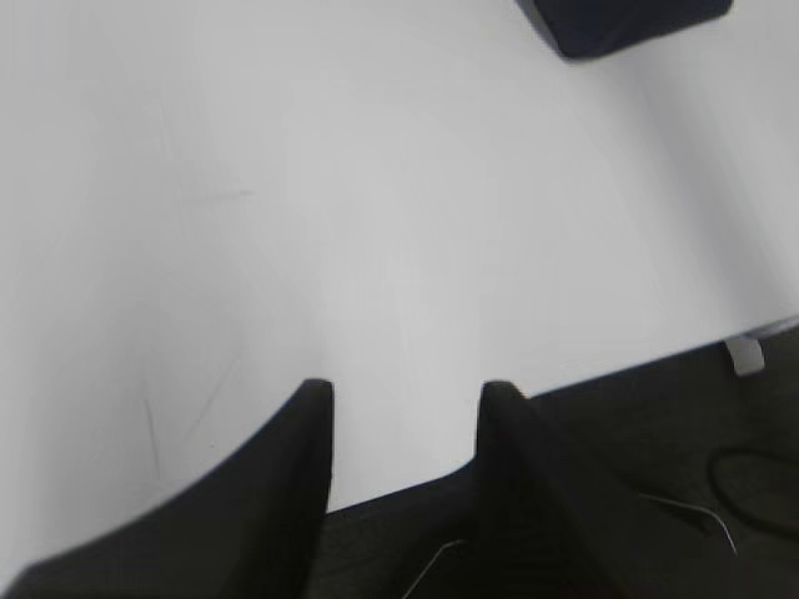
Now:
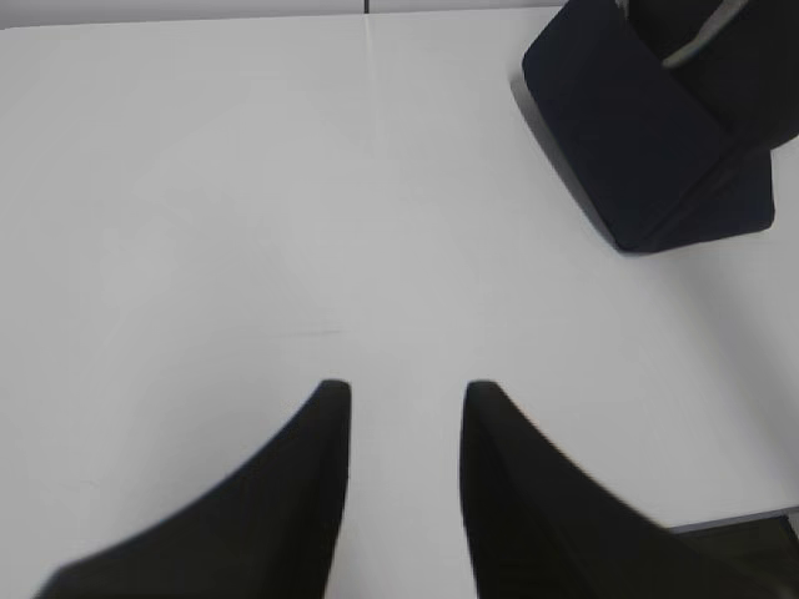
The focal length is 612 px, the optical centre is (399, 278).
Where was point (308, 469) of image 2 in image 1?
on the gripper
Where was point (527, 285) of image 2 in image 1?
[462, 113]
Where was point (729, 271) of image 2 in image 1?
[683, 73]
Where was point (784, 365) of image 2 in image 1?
[734, 180]
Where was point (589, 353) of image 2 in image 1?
[533, 190]
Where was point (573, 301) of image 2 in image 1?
[514, 128]
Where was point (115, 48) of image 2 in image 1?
out of view
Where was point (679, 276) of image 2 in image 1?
[630, 85]
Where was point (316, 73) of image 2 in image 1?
out of view
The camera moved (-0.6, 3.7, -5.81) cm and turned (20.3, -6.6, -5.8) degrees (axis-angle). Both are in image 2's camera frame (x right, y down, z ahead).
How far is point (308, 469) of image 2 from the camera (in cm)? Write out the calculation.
Same point in image 1: it moves with the camera, so can't triangulate
Depth by eye: about 8.2 cm
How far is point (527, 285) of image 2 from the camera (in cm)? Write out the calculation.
Same point in image 1: (462, 113)
Lens distortion: small
With the camera's turn undone = (462, 113) rotated by (-20.3, 6.6, 5.8) degrees = (537, 343)
Parallax in y = 343 - 285 = 58 px
Pixels from centre = 343 - 278 = 65 px
Depth = (focal length * move down - pixels from centre * move ahead) / parallax = (612 * 3.7 - 65 * (-5.81)) / 58 = (2264.4 - (-377.65)) / 58 = 2642.05 / 58 = 45.6 cm
